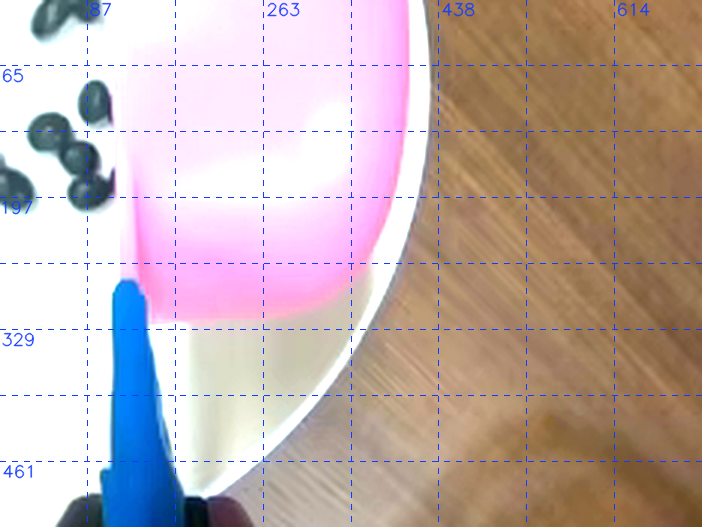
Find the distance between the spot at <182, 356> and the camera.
around 8.2 inches
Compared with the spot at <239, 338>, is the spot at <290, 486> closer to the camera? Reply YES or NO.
NO
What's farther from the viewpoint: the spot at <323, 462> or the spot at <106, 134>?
the spot at <323, 462>
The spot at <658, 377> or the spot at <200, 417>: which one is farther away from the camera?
the spot at <658, 377>
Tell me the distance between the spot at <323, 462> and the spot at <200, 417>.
around 4.8 inches
